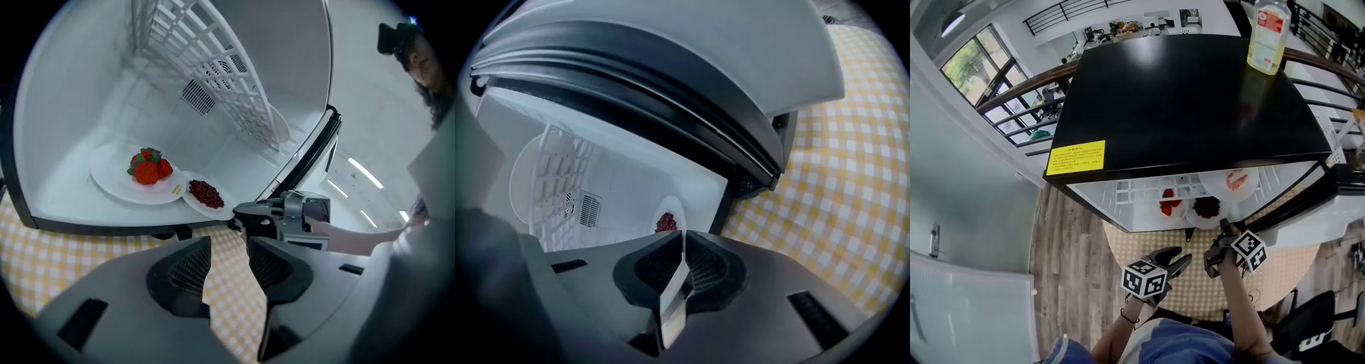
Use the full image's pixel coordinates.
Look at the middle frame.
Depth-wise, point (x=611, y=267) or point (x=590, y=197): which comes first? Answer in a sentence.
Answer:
In the depth comparison of point (x=611, y=267) and point (x=590, y=197), the closer one is point (x=611, y=267).
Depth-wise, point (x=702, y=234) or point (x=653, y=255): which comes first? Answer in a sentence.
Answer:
In the depth comparison of point (x=702, y=234) and point (x=653, y=255), the closer one is point (x=653, y=255).
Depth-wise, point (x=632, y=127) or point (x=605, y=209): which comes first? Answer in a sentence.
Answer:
In the depth comparison of point (x=632, y=127) and point (x=605, y=209), the closer one is point (x=632, y=127).
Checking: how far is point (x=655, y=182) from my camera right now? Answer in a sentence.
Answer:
Point (x=655, y=182) lies at roughly 11.2 inches from the camera.
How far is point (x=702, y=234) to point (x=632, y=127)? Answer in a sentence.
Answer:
The distance of point (x=702, y=234) from point (x=632, y=127) is about 4.3 inches.
